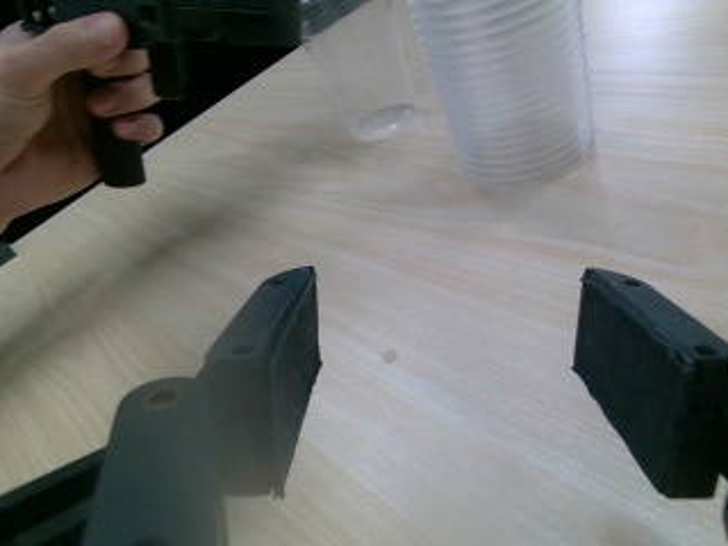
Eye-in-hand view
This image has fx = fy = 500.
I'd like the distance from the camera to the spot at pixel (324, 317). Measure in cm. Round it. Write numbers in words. Twenty-two centimetres
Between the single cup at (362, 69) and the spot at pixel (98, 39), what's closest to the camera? The spot at pixel (98, 39)
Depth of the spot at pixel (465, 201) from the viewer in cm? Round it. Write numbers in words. Twenty-four centimetres
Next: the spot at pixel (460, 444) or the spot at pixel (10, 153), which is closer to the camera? The spot at pixel (460, 444)
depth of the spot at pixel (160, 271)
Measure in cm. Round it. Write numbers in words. Thirty-one centimetres
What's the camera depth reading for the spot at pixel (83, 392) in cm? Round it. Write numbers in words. Twenty-five centimetres
